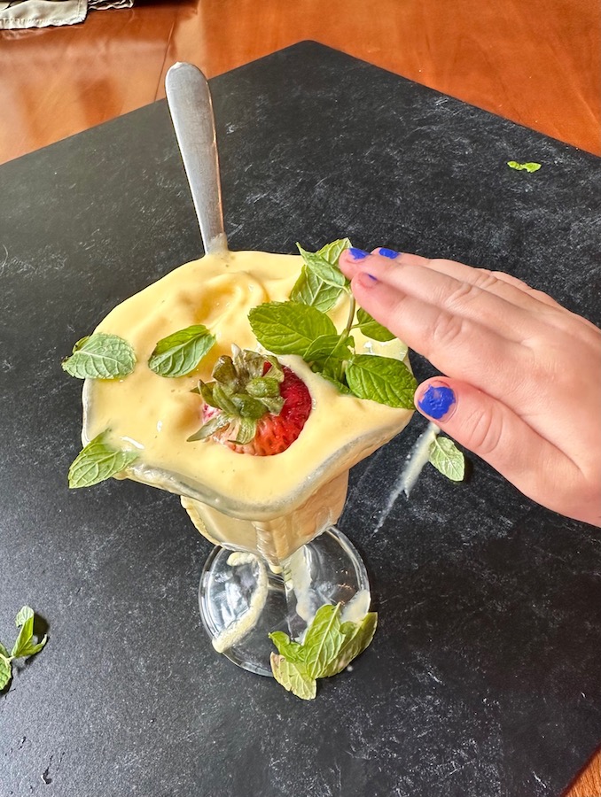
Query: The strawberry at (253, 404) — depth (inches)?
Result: 13.3
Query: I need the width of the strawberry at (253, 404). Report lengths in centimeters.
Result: 3.7
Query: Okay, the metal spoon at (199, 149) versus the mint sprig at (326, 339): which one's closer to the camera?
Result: mint sprig
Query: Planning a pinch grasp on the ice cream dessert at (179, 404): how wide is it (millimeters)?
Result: 97
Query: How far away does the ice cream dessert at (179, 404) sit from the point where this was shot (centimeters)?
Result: 35.5
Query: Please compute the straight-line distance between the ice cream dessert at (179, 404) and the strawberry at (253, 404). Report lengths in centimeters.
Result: 3.0
